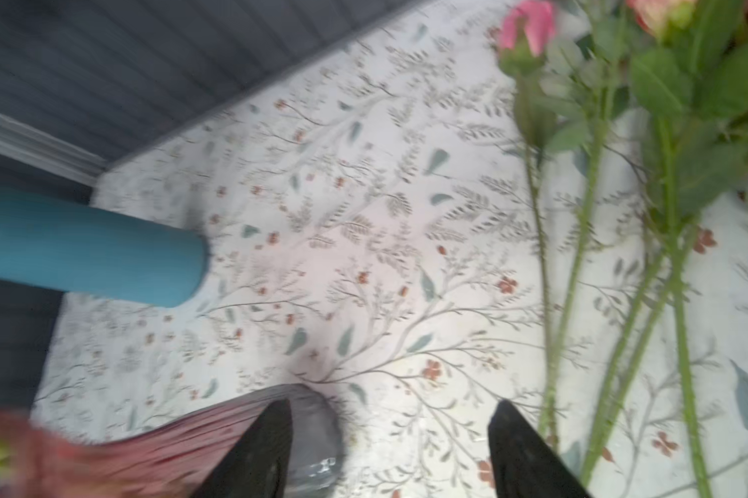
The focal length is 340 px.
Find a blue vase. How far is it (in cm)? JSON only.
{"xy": [38, 240], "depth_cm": 31.0}
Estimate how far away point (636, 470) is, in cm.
20.6
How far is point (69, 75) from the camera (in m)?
0.533
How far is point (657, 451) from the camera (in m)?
0.204
